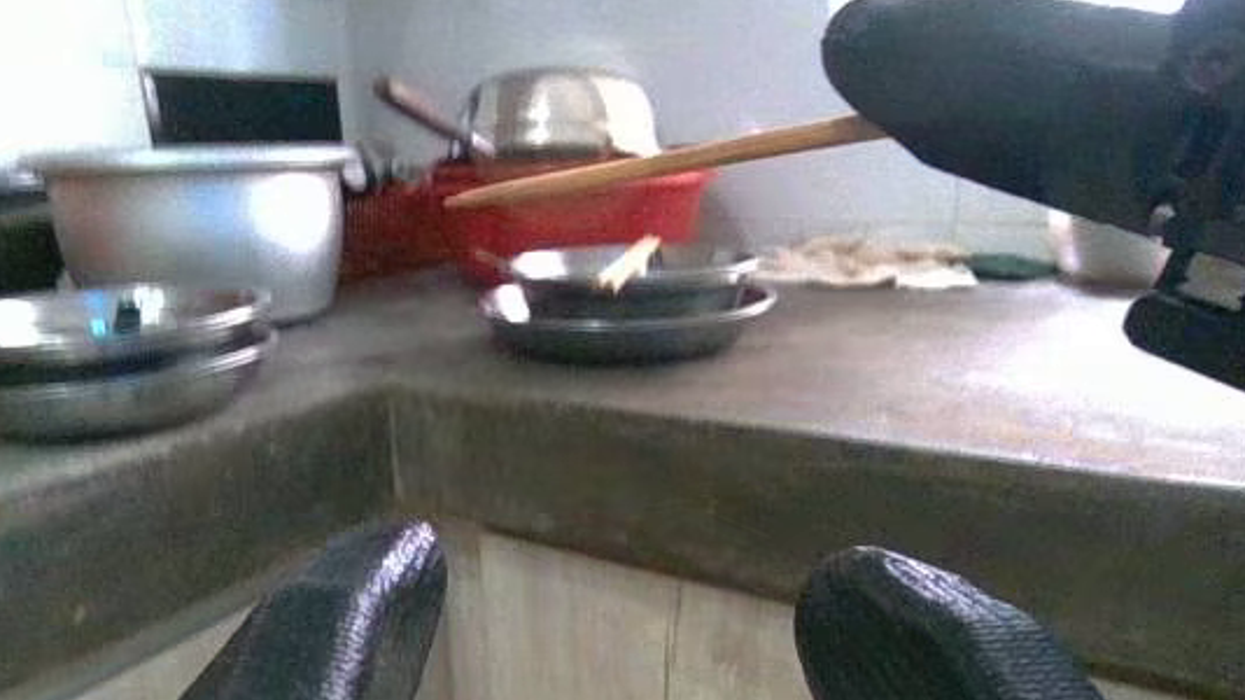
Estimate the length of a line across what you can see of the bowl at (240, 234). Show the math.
Actual size ≈ 19.9 cm
Edges: (57, 234), (341, 234)
Apparent size = 341 − 57 = 284 px
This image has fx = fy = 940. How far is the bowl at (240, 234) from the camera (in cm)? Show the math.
Distance from the camera = focal length × actual size ÷ apparent size = 940 × 19.9 ÷ 284 = 65.9 cm
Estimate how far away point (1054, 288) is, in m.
0.747
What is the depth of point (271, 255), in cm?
67.2
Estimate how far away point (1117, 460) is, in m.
0.350
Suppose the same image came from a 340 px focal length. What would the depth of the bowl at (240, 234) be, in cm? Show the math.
Distance from the camera = focal length × actual size ÷ apparent size = 340 × 19.9 ÷ 284 = 23.8 cm
